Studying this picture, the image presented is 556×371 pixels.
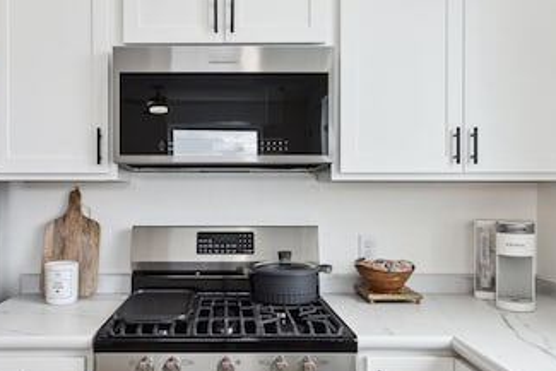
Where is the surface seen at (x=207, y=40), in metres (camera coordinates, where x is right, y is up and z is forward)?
(-0.26, 0.53, 1.84)

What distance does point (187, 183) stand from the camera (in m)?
2.15

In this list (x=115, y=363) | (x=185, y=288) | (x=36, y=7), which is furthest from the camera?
(x=185, y=288)

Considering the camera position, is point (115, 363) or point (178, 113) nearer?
point (115, 363)

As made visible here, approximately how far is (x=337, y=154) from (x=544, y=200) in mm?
993

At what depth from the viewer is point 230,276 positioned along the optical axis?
2106mm

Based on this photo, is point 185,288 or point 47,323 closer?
point 47,323

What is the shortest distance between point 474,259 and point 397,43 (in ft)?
3.18

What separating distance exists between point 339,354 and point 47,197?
54.1 inches

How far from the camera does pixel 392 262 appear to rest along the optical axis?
2.11m

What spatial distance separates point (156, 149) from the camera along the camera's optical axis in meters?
1.78

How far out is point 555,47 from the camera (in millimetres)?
1980

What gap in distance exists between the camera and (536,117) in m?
1.98

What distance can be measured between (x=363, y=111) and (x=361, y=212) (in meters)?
0.51

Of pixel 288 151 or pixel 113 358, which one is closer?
pixel 113 358

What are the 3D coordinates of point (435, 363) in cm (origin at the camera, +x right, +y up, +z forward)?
(47, -54, 160)

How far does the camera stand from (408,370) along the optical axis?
159cm

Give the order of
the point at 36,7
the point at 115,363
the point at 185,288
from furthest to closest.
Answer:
the point at 185,288 > the point at 36,7 > the point at 115,363

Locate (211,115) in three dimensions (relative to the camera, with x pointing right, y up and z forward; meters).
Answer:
(-0.25, 0.25, 1.80)

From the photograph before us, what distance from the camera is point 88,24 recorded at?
179cm

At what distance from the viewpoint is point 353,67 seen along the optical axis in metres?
1.90

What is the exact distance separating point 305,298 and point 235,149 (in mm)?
616

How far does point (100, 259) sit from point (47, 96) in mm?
722
